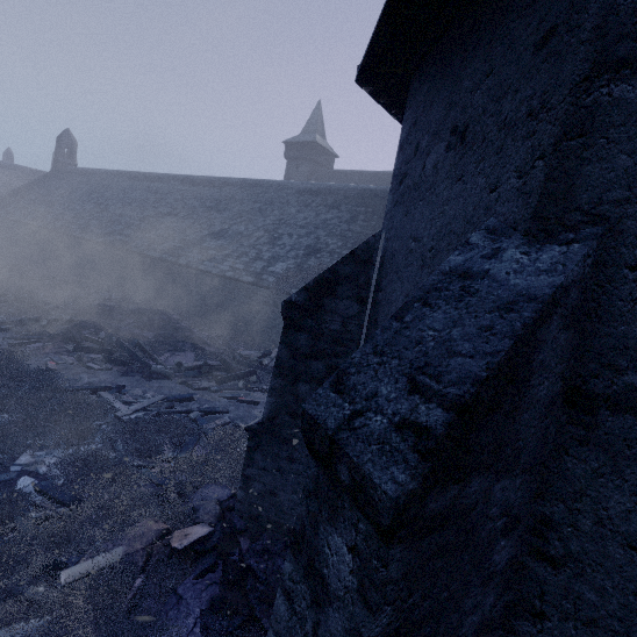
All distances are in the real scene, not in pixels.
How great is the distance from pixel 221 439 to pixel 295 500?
12.9 feet

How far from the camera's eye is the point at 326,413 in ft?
5.49

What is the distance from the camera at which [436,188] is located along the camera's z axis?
3.23 metres

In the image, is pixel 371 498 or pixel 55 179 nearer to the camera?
pixel 371 498

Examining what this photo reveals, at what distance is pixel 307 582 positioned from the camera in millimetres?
1748

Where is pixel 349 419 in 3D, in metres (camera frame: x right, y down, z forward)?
(0.13, 0.42, 1.57)

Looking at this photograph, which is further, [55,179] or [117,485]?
[55,179]

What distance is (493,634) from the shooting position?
6.45 ft

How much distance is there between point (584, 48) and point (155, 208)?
97.2 feet

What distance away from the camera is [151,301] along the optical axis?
2261 centimetres

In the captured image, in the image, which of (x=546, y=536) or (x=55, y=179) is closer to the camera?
(x=546, y=536)

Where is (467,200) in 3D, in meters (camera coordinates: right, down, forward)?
(1.07, -0.85, 2.59)

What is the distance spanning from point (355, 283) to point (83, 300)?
63.4 ft

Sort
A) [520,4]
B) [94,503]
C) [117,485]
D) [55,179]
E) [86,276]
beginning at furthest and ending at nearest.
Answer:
1. [55,179]
2. [86,276]
3. [117,485]
4. [94,503]
5. [520,4]

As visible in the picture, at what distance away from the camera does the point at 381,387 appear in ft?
5.28

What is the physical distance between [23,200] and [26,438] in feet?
129

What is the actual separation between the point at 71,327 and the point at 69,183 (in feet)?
101

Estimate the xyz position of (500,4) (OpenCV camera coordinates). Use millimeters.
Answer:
(1306, -2253, 2521)

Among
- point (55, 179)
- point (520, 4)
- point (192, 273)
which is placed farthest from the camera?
point (55, 179)

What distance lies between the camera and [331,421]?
162cm

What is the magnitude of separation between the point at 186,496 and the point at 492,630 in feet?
19.4

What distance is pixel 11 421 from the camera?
785 cm

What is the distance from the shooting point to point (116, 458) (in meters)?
7.27
